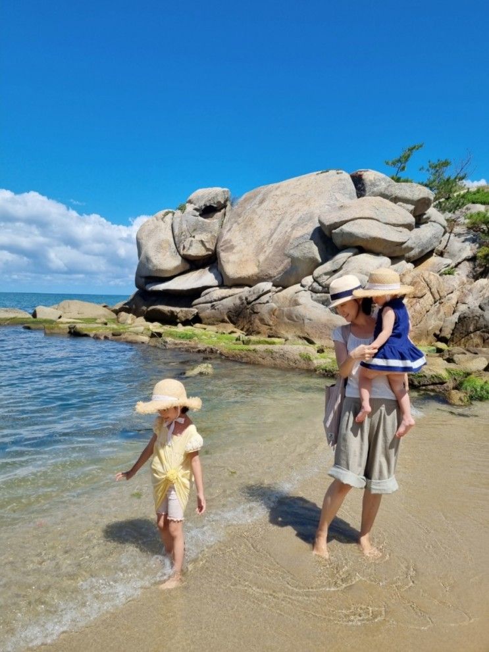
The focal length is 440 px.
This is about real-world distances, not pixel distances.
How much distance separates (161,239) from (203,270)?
426 centimetres

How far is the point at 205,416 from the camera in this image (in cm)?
930

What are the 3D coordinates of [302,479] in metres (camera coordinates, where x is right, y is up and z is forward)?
(0.77, -2.05, 5.89)

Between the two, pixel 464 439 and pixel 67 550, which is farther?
pixel 464 439

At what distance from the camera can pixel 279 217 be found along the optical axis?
89.9 ft

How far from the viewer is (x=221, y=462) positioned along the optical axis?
21.2 ft

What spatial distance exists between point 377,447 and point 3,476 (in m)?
4.97

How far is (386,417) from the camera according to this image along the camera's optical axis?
3.66 meters

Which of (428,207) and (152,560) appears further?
(428,207)

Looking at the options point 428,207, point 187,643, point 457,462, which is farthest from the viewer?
point 428,207

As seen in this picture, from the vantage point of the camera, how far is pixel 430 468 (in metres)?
6.24

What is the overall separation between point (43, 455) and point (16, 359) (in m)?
11.0

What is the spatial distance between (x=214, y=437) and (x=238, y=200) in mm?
25804

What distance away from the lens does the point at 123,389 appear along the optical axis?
40.1 ft

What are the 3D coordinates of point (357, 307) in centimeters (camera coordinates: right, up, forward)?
(94, 15, 371)

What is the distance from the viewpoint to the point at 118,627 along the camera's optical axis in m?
3.06

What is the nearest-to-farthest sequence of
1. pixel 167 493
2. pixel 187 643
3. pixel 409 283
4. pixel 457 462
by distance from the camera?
pixel 187 643
pixel 167 493
pixel 457 462
pixel 409 283

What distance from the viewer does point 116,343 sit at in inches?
882

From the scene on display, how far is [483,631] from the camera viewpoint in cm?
298

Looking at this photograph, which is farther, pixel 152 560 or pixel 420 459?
pixel 420 459

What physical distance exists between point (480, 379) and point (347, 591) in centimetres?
977

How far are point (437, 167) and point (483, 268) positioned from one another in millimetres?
14546

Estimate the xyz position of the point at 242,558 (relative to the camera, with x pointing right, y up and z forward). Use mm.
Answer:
(-17, -2063, 3910)
